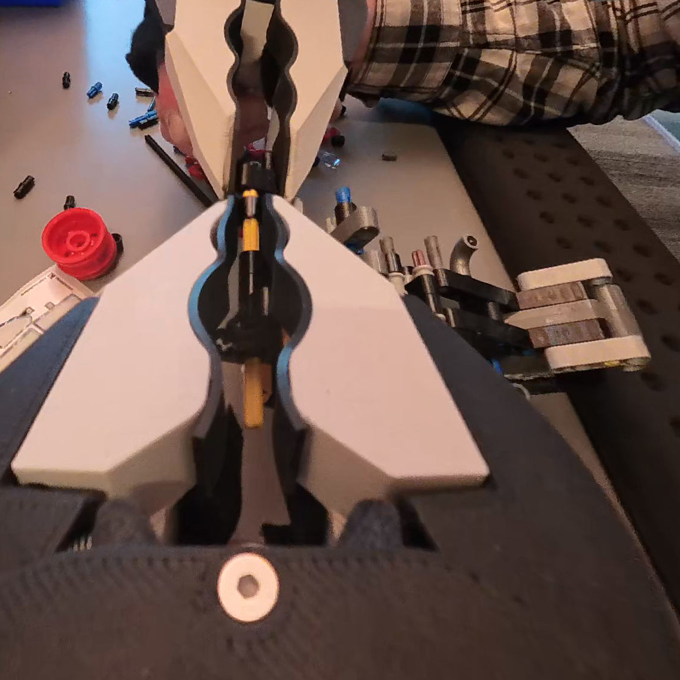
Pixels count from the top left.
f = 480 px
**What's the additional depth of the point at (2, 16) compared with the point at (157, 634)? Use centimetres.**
29.0

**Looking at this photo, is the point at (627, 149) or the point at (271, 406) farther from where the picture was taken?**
point at (627, 149)

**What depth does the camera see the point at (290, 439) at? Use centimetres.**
7.7

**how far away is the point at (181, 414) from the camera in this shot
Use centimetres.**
7.1

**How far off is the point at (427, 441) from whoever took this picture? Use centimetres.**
7.5

